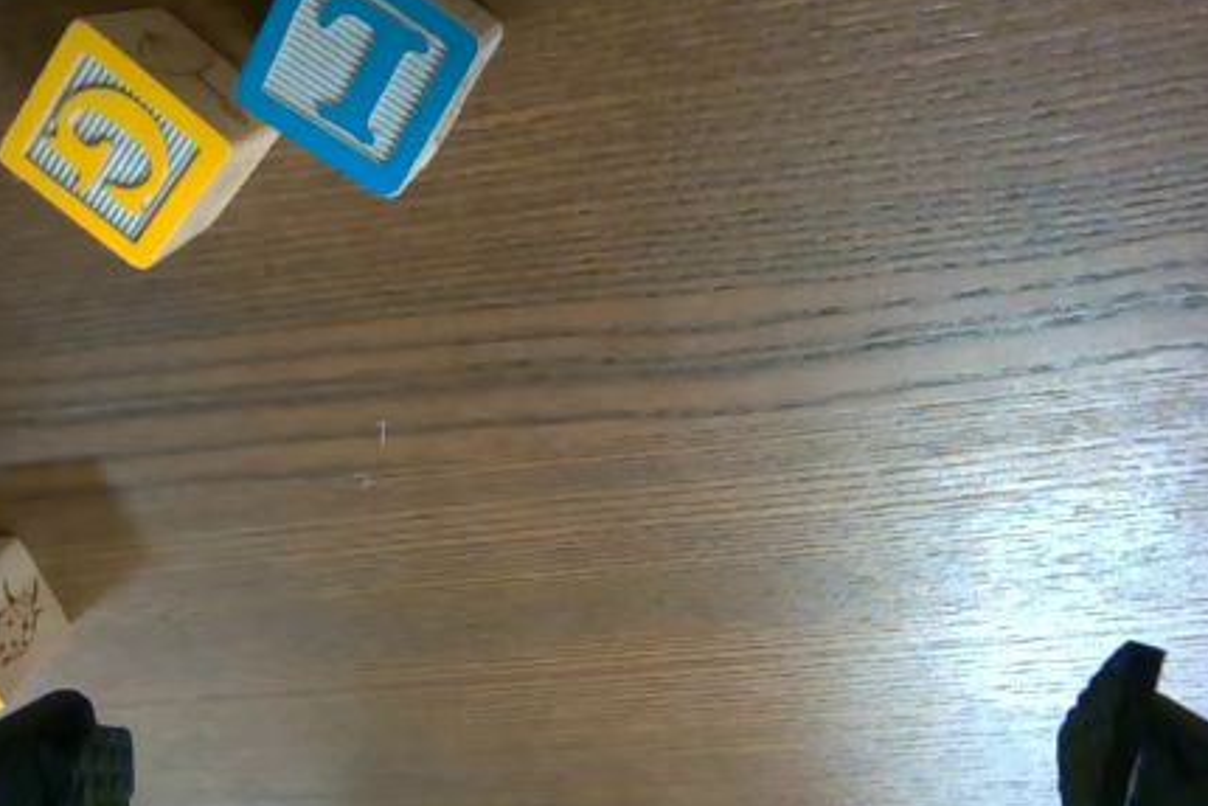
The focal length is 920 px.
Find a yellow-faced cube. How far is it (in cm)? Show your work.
Location: (136, 141)
Edge pixels: (70, 214), (204, 44)
Size in pixels = sqrt((204 - 70)**2 + (214 - 44)**2) = 216 px
Physical size ~ 3.9 cm
Distance from the camera = focal length * physical size / size in pixels = 920 * 3.9 / 216 = 16.6 cm
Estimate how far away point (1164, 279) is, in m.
0.18
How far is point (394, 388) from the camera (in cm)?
20.5
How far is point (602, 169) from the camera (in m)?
0.18
